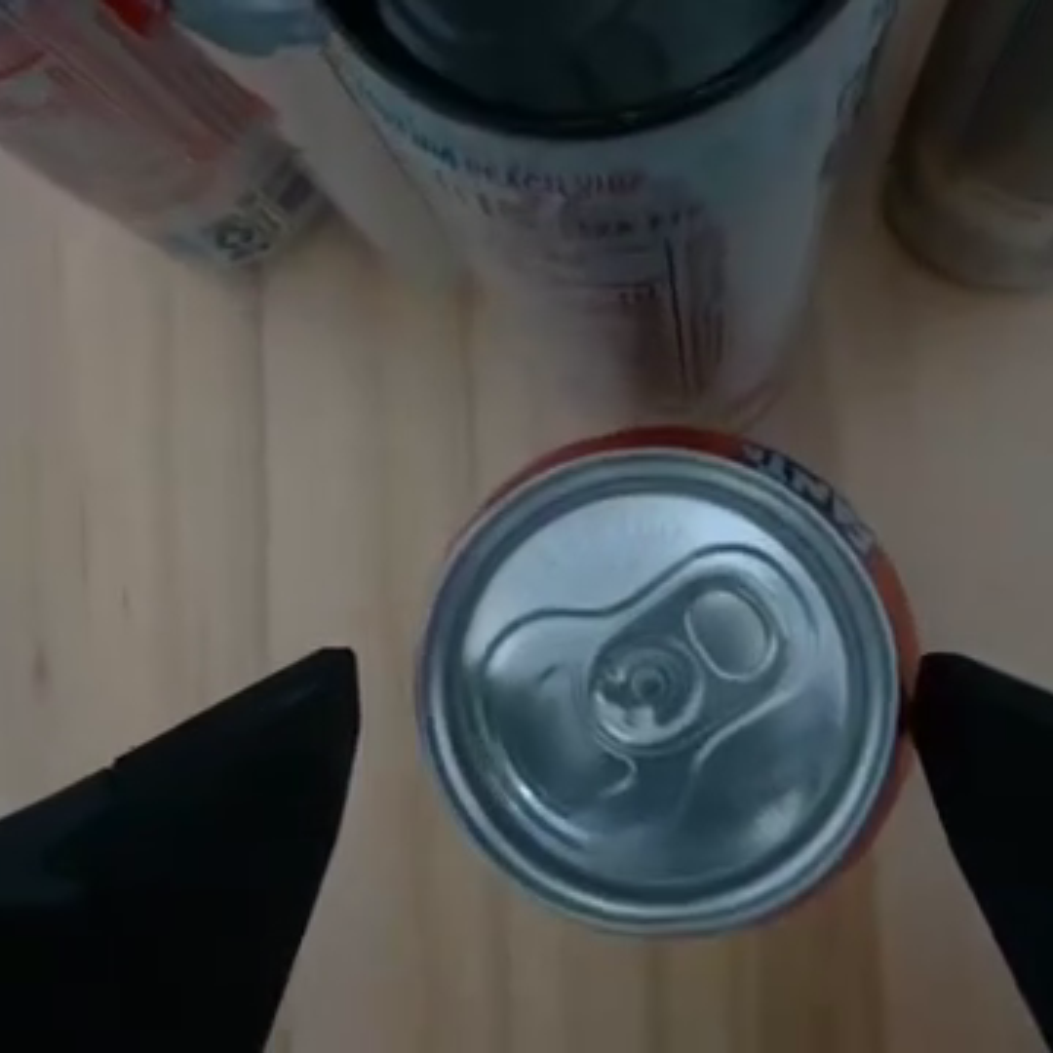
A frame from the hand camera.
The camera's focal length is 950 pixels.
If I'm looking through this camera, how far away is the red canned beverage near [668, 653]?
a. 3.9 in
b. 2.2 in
a
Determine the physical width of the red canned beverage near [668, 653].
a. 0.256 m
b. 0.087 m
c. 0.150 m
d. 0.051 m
d
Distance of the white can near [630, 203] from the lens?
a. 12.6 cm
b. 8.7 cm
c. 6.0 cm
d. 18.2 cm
b
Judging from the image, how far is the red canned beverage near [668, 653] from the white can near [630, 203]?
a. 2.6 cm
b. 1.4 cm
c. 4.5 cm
c
